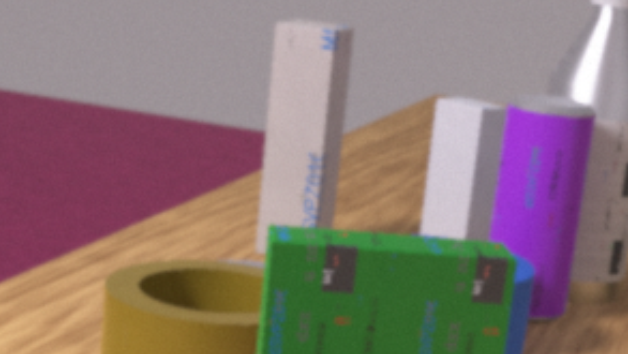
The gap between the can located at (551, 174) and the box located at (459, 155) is 56 mm.
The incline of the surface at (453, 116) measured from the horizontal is 89 deg.
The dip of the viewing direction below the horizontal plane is 11 deg.
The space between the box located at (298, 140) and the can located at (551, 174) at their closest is 124 mm.
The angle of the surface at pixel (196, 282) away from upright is 0 deg.
